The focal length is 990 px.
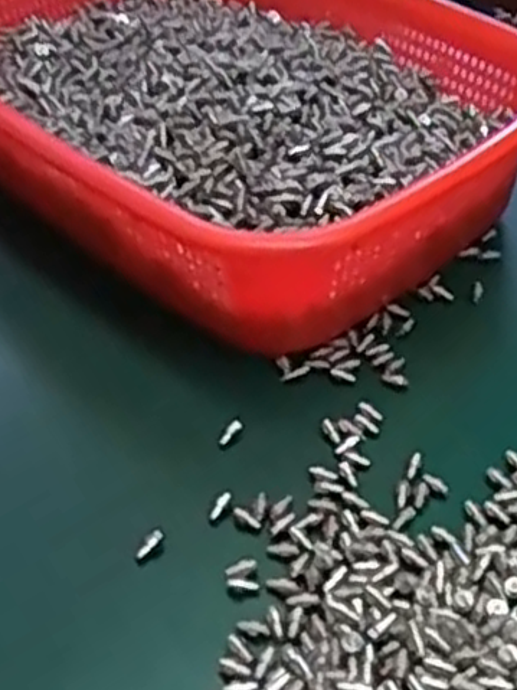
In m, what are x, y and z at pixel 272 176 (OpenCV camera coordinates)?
(0.006, -0.068, 0.393)

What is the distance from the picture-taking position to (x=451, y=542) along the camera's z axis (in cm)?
31.9

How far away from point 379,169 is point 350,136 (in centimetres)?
2.4

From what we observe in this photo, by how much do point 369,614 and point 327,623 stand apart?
1.3cm

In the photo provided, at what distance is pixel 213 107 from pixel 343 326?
0.11 m

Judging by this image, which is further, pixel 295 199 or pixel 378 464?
pixel 295 199

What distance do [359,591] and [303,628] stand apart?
0.02 m

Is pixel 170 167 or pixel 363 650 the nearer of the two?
pixel 363 650

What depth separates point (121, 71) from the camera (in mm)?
467

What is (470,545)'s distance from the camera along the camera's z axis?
12.49 inches

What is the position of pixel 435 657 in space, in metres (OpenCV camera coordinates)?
(0.050, 0.088, 0.285)

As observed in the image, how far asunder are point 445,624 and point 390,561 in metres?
0.03

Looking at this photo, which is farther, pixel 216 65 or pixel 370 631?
pixel 216 65

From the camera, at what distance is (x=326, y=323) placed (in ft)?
1.24

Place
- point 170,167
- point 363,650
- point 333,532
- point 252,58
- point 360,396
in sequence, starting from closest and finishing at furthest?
point 363,650 → point 333,532 → point 360,396 → point 170,167 → point 252,58

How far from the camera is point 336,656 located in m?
0.29

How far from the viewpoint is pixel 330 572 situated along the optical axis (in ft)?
1.02

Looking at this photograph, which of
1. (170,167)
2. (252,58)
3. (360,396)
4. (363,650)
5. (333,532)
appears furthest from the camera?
(252,58)

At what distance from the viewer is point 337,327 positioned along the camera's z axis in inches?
15.19

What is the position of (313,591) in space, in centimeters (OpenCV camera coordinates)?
(1.7, 7.5, 30.9)

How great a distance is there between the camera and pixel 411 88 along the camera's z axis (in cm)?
45.8

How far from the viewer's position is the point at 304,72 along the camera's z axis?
44.5cm

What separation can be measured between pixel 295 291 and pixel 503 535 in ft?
0.35
